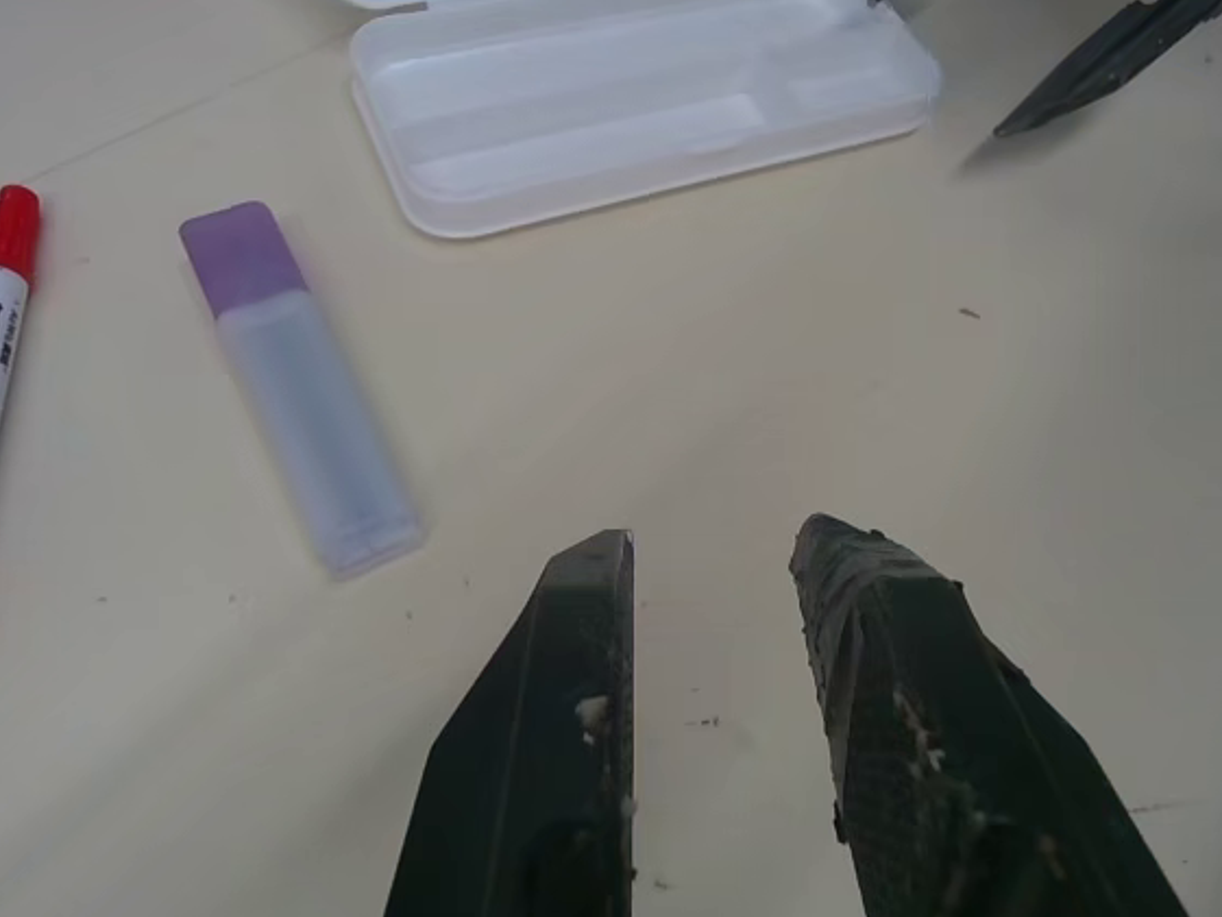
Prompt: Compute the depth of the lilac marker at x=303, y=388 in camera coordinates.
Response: roughly 0.220 metres

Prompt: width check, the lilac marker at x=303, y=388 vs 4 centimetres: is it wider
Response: no

